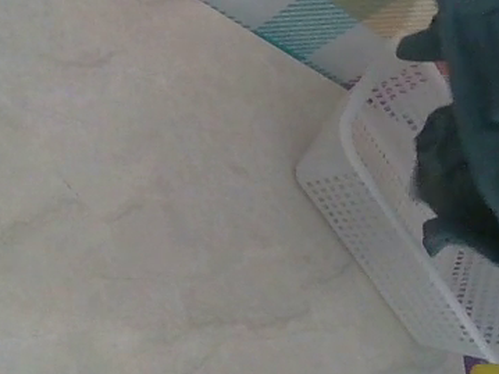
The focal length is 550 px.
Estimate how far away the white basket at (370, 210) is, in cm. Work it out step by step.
Physical size ≈ 31.2 cm
Edges: (352, 90), (473, 355)
Size in pixels = √((473 - 352)² + (355 - 90)²) = 291 px
Depth = focal length · physical size / size in pixels = 550 · 31.2 / 291 = 59.0 cm
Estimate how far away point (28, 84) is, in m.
0.426
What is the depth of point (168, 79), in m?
0.526
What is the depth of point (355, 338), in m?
0.596
